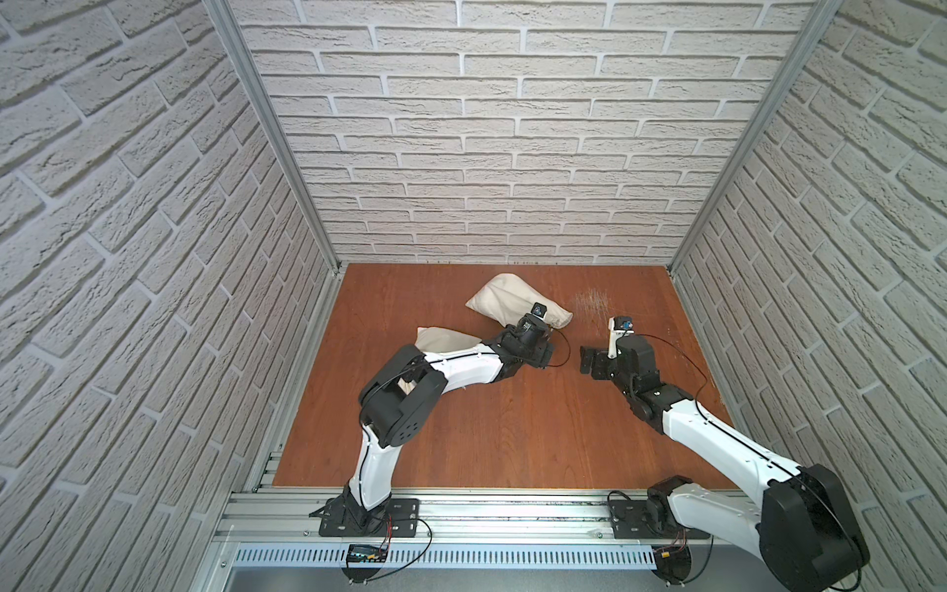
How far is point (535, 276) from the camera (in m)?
1.213
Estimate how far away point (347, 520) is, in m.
0.694
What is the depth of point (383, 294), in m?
1.155
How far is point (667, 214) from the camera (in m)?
1.112
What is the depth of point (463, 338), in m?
0.978
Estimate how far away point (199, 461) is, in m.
0.687
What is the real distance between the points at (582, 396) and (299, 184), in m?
0.970
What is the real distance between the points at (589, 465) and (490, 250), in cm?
71.7
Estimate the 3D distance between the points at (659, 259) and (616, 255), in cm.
15.6
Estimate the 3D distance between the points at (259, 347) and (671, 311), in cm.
115.6
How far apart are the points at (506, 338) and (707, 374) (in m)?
0.617
